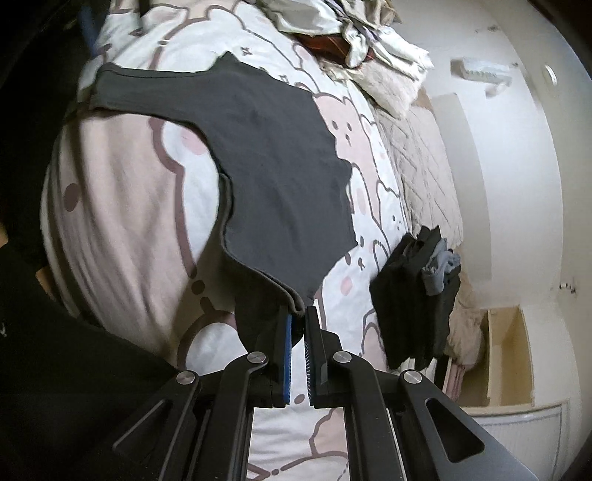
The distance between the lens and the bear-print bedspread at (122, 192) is 14.5 cm.
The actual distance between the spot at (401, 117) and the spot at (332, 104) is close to 39.9 cm.
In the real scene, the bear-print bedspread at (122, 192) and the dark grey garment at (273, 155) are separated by 19.2 cm, point to point.
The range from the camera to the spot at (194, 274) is 19.0 cm.
